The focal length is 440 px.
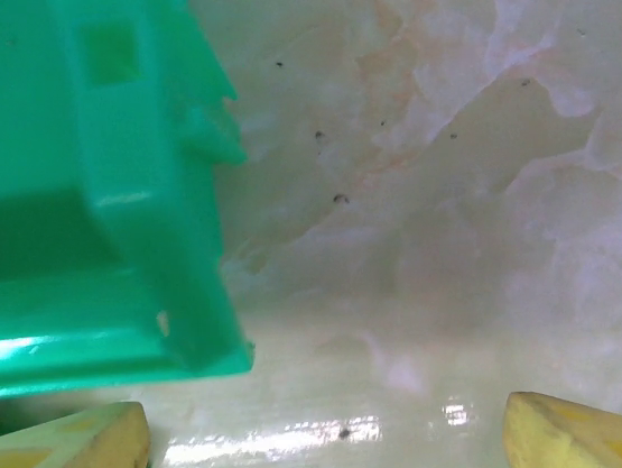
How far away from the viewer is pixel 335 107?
126 millimetres

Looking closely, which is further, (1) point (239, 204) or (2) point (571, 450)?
(1) point (239, 204)

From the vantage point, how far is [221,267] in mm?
130

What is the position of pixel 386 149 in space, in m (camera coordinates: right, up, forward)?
(0.022, 0.024, 0.126)

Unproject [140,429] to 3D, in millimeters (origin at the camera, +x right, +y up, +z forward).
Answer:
(-36, -41, 90)

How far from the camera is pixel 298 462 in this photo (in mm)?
134

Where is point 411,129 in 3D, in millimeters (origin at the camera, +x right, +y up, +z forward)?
(29, 30, 126)

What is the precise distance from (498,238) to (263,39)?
0.089 metres

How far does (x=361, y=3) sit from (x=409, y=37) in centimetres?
1.6

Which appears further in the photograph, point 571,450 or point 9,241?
point 9,241

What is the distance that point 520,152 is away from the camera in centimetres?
12.6

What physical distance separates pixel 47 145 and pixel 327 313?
0.094m

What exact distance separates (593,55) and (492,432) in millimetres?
115

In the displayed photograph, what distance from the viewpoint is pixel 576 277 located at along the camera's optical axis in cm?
12.8

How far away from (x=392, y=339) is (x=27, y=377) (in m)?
0.094

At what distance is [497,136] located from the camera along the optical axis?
12.6 cm

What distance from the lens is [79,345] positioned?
89 millimetres

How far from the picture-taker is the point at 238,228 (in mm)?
129

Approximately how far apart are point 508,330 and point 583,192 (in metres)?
0.046

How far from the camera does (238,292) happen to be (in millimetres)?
130
